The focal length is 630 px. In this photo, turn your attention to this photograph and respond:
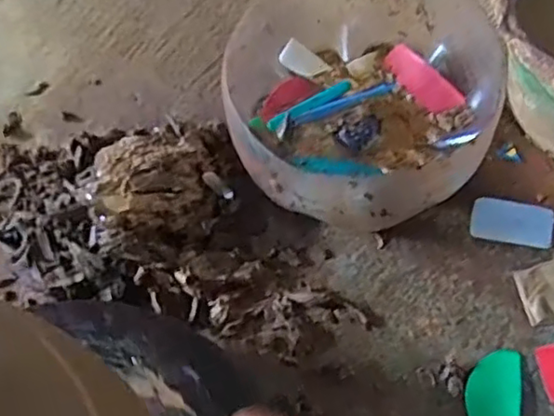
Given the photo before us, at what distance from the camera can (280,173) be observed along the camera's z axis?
1.694ft

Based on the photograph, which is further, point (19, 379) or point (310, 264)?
point (310, 264)

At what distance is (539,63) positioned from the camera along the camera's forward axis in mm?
490

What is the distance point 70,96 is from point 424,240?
16.16 inches

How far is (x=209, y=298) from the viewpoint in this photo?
0.59 metres

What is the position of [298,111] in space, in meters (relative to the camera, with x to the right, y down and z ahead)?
(0.022, -0.100, 0.655)

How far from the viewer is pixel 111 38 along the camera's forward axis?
2.413 ft

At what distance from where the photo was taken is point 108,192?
57.0 cm

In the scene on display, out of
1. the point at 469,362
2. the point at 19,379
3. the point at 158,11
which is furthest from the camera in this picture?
the point at 158,11

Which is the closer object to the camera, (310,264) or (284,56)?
(310,264)

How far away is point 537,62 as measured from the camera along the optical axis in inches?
19.33

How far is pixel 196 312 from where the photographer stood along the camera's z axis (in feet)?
1.92

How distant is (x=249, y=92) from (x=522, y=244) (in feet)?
1.01

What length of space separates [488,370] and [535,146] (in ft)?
0.77

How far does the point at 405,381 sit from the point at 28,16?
58.9 centimetres

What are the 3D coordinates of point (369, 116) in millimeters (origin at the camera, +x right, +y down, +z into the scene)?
(93, -93, 640)

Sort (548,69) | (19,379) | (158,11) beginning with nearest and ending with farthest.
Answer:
(19,379)
(548,69)
(158,11)

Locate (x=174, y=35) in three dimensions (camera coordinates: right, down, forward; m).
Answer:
(-0.118, -0.198, 0.734)

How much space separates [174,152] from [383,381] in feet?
0.93

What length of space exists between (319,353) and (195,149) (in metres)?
0.23

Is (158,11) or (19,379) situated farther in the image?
(158,11)

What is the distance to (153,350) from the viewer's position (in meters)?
0.49

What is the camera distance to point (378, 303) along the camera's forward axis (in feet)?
1.91
